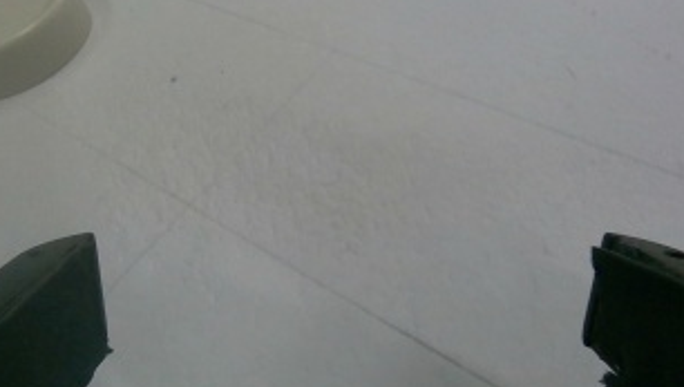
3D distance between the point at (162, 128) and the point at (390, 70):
9.6 cm
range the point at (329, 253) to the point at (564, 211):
7.8 cm
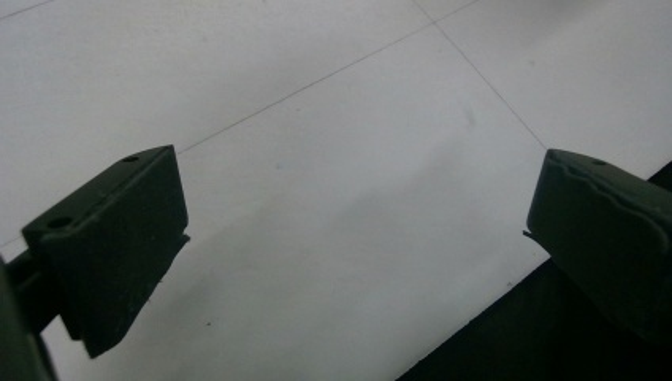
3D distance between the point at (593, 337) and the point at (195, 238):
14.1 cm
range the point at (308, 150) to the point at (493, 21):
11.1 cm
